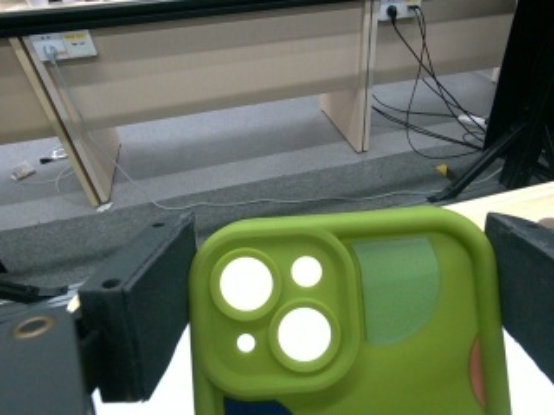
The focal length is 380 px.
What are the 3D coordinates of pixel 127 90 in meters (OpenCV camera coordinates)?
(-0.556, -0.437, 1.450)

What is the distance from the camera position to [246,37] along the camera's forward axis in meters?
1.42

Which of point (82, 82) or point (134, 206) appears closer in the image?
point (82, 82)

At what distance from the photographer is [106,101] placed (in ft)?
4.77

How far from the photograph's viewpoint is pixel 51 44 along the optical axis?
1.28 meters

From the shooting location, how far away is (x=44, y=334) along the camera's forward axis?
62 millimetres

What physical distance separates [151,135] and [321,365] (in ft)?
7.26

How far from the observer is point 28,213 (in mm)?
1671

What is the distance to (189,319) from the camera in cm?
9.2

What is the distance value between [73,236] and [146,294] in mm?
1642

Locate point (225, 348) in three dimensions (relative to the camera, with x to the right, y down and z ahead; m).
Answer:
(-0.012, 0.033, 0.090)

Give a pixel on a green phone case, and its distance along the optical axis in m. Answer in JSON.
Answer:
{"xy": [348, 329], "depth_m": 0.086}

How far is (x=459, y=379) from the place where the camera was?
0.09 m

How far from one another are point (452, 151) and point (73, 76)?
1593 millimetres

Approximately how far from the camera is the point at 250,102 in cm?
160.5

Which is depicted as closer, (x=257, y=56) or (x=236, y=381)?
(x=236, y=381)

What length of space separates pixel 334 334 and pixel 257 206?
1.47 m

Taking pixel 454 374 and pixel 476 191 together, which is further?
pixel 476 191
